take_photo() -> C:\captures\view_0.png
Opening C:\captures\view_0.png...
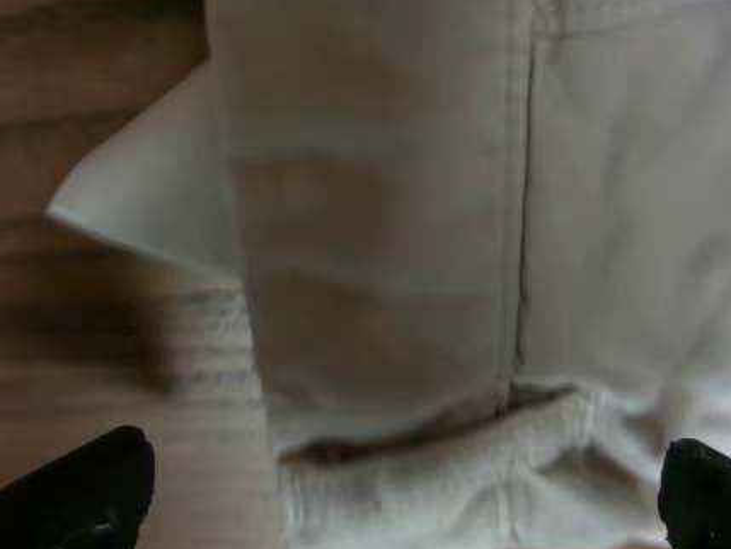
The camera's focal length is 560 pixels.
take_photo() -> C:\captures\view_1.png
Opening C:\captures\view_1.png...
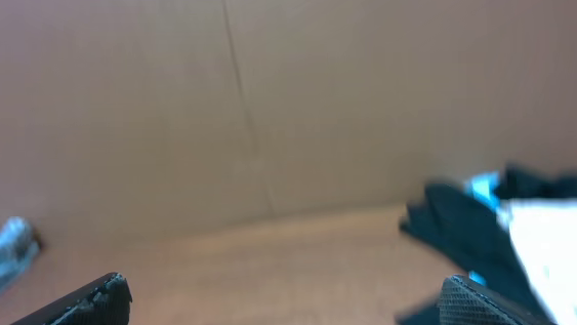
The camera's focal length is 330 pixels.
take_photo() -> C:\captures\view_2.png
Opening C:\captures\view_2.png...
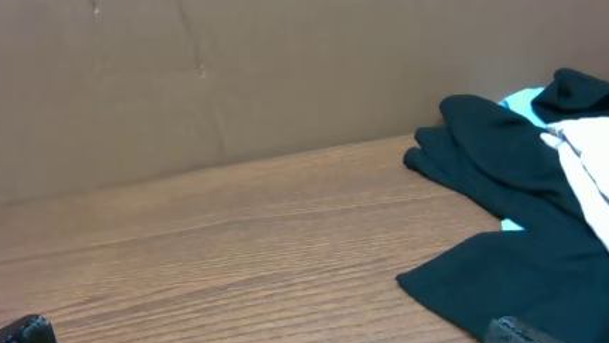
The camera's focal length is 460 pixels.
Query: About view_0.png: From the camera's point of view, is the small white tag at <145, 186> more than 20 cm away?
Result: No
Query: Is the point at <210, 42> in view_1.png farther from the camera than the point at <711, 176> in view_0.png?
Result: Yes
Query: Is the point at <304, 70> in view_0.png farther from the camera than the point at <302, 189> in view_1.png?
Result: No
